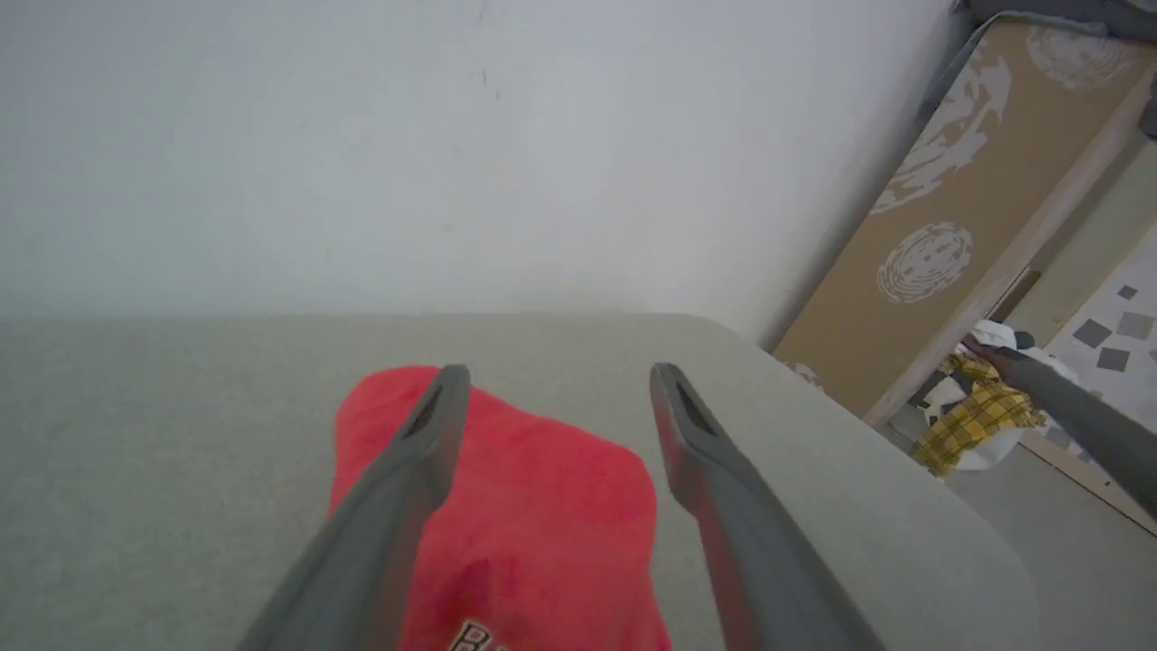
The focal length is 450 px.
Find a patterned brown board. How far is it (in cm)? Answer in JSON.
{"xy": [957, 209], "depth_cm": 76.1}
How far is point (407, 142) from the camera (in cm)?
45.6
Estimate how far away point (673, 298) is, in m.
0.85
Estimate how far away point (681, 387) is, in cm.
9.6
